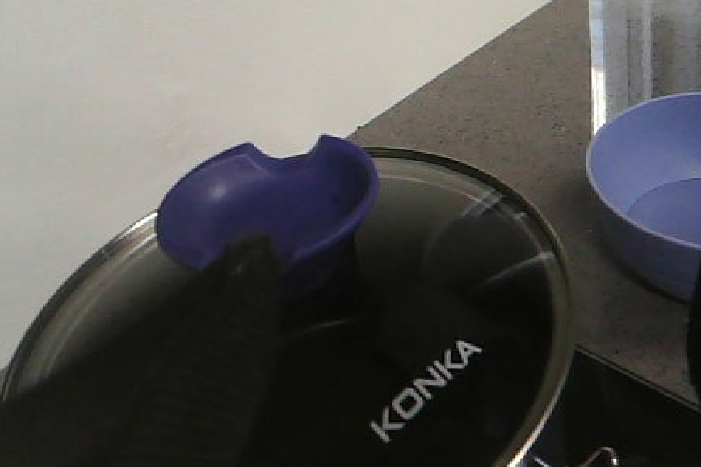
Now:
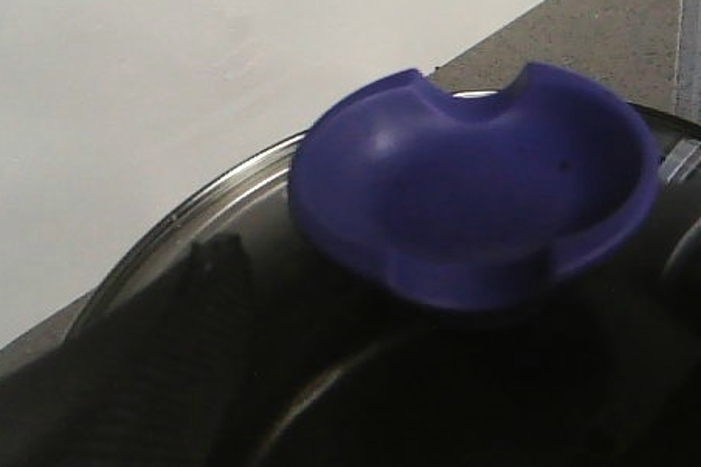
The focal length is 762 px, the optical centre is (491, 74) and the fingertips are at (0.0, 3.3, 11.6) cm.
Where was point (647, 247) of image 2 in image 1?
[406, 248]
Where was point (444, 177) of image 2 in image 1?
[260, 210]
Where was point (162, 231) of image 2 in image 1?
[96, 261]
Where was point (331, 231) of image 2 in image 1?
[179, 247]
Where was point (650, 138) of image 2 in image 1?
[374, 179]
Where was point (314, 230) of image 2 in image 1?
[169, 248]
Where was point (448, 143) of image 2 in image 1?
[266, 189]
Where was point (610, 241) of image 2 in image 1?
[327, 239]
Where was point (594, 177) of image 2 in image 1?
[345, 204]
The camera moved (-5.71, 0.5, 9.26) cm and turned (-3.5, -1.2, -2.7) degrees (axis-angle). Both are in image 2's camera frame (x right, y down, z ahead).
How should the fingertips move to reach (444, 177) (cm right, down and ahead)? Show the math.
In image 1: (260, 210)
Lens distortion: small
Without the rotation = (260, 210) rotated by (3.5, 1.2, 2.7) degrees = (274, 151)
Disparity in x = 274 - 444 = -170 px
Pixels from centre = 274 - 491 = -217 px
Depth = (focal length · move right - pixels from centre · move ahead) / disparity = (762 · (-5.71) - (-217) · 9.26) / (-170) = (-4351.02 - (-2009.42)) / (-170) = -2341.6 / (-170) = 13.8 cm
Right of the camera = (x - centre x) · depth / focal length = (444 - 491) · 13.8 / 762 = -0.9 cm
Down from the camera = (y - centre y) · depth / focal length = (177 - 74) · 13.8 / 762 = 1.9 cm
From the fingertips = (right, down, depth) - fingertips = (-0.9, 1.9, 13.8) - (0.0, 3.3, 11.6) = (-0.9, -1.4, 2.2) cm
Between the fingers? no
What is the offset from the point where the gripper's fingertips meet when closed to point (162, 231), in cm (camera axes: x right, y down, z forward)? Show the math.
In image 1: (96, 261)
Lens distortion: too large to triangulate
Depth by eye ≈ 18.0 cm
Right of the camera = (x - centre x) · depth / focal length = (162 - 491) · 18.0 / 762 = -7.8 cm
Down from the camera = (y - centre y) · depth / focal length = (231 - 74) · 18.0 / 762 = 3.7 cm
From the fingertips = (right, down, depth) - fingertips = (-7.8, 3.7, 18.0) - (0.0, 3.3, 11.6) = (-7.8, 0.4, 6.4) cm
Between the fingers? no
